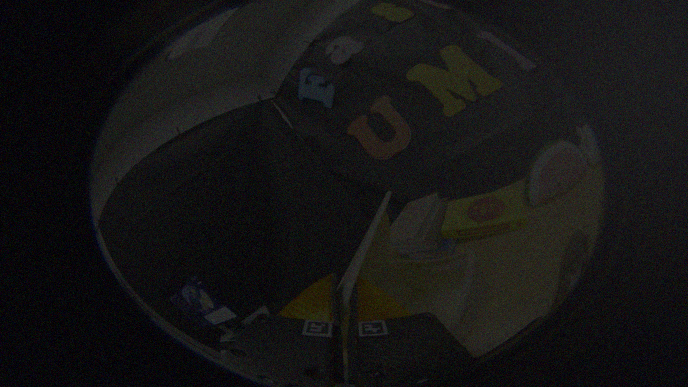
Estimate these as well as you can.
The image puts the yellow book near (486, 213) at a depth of 15.2 inches.
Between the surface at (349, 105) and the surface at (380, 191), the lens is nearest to the surface at (349, 105).
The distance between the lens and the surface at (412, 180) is 33.8 inches.
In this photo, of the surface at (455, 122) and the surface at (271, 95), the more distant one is the surface at (271, 95).
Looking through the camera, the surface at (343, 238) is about 40.3 inches away.
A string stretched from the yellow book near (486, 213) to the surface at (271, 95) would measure 62.3 inches.
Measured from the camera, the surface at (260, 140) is 37.8 inches away.
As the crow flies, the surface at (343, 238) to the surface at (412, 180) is 22.0 inches.
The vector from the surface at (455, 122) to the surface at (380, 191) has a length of 24.0 inches.
